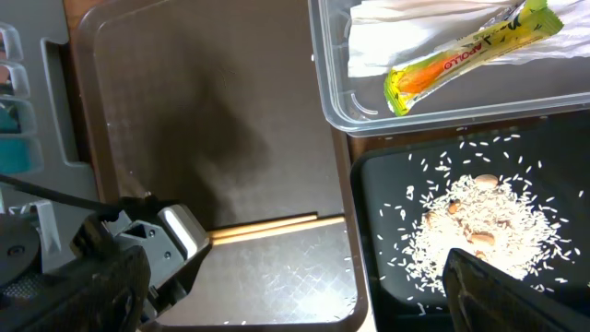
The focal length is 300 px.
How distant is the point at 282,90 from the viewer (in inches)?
12.10

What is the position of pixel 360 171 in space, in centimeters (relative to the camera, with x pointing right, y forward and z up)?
(6.8, 29.5, -0.6)

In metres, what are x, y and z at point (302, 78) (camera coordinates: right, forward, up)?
(0.011, 0.301, 0.086)

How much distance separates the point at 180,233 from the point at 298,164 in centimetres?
13.7

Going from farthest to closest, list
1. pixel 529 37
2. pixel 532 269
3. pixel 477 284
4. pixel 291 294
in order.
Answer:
pixel 291 294
pixel 532 269
pixel 529 37
pixel 477 284

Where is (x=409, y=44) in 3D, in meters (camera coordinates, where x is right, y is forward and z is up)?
(0.102, 0.258, 0.104)

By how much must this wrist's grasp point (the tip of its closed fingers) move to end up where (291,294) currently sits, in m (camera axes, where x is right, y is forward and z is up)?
(0.000, 0.228, -0.106)

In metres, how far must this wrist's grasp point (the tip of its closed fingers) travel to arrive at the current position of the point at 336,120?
0.13

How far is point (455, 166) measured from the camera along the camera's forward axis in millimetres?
274

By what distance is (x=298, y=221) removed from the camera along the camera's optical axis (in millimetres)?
314

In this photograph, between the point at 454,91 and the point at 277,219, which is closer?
the point at 454,91

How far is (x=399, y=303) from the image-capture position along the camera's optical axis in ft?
0.97

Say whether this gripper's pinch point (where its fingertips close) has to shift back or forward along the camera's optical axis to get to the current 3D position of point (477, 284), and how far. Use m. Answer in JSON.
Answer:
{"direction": "back", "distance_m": 0.017}

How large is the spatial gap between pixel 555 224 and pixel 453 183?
8.9cm

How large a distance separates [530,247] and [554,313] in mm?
257

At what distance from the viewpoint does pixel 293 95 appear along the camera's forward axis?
305 millimetres

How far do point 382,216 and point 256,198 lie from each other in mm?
131

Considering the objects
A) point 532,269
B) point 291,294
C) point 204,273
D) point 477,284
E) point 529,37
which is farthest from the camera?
point 204,273

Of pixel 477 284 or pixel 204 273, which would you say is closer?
pixel 477 284

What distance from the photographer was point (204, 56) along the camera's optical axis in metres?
0.32

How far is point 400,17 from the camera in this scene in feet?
0.84

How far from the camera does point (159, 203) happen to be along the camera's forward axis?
233 mm

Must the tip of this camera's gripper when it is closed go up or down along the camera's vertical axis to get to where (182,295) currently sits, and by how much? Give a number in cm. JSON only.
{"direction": "down", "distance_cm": 8.0}

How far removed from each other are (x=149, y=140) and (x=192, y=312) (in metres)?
0.21

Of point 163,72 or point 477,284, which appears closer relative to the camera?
point 477,284

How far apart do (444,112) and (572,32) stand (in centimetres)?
11.1

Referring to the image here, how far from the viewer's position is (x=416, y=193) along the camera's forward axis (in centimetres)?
28.4
